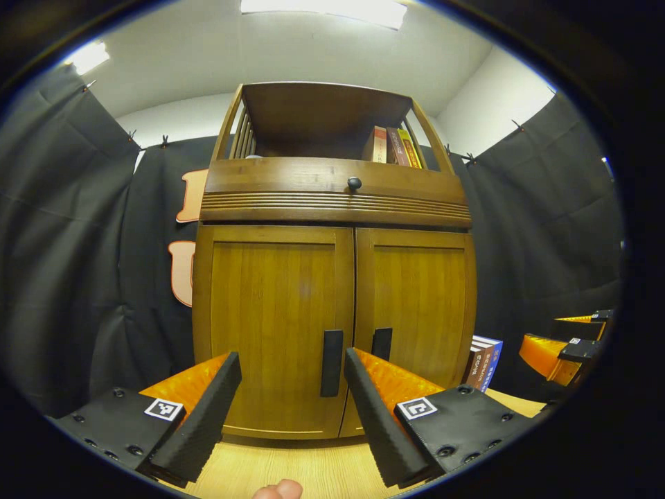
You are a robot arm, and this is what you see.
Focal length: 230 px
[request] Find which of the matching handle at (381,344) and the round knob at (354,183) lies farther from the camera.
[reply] the round knob
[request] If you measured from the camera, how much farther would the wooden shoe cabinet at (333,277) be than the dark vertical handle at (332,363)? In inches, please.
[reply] 2.5 in
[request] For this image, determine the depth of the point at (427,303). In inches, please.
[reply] 16.3 in
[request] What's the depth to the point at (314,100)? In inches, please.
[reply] 25.3 in
